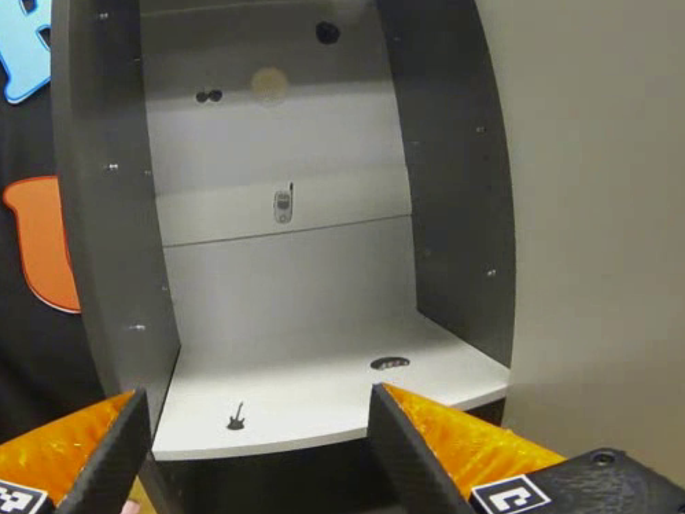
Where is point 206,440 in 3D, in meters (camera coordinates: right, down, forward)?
(-0.108, 0.183, 0.331)

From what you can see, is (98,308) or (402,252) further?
(402,252)

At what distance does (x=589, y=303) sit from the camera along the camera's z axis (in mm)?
274

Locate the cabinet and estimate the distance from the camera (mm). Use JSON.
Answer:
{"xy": [273, 154], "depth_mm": 542}

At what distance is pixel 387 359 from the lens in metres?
0.472

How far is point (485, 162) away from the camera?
385mm

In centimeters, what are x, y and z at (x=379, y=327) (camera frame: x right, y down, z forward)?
(5.1, 10.7, 57.1)

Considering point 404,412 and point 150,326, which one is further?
point 150,326

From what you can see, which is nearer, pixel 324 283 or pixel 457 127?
pixel 457 127

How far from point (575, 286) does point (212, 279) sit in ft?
1.407

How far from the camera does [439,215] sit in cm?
50.2

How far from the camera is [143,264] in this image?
407 millimetres

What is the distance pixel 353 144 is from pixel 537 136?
0.308 m

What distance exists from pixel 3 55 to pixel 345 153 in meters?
0.757

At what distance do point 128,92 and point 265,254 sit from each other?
287 millimetres

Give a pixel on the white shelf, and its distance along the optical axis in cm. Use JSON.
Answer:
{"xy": [312, 395], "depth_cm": 41.0}

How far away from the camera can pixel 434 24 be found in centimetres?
40.0

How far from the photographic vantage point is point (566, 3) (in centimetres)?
21.4

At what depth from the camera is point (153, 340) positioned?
1.306 feet

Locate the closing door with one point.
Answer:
(670, 143)
